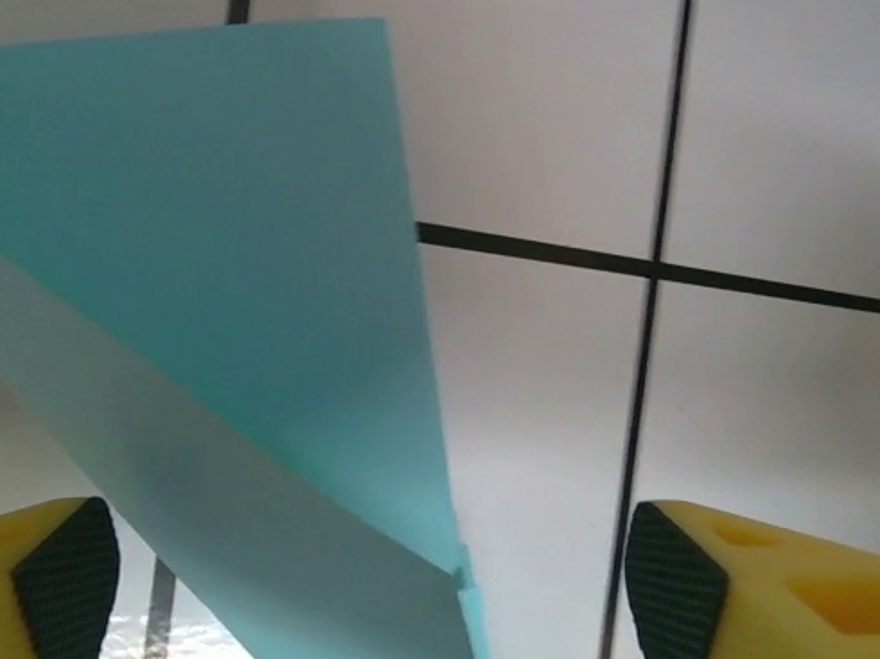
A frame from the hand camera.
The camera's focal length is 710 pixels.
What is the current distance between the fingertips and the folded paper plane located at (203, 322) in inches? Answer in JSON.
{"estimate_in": 1.8}

